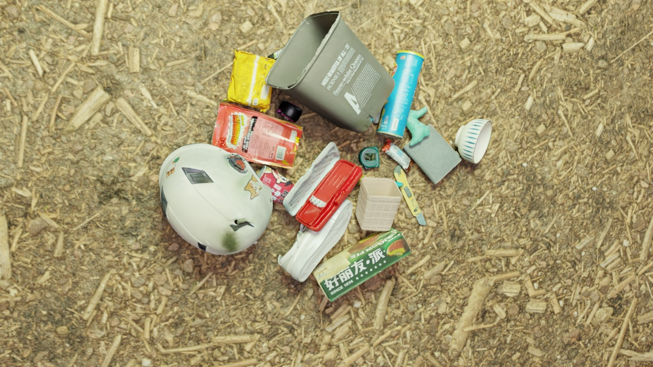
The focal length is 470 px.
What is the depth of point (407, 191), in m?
1.24
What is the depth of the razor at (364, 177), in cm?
121.5
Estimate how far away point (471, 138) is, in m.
1.19
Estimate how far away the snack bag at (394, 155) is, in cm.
121.8
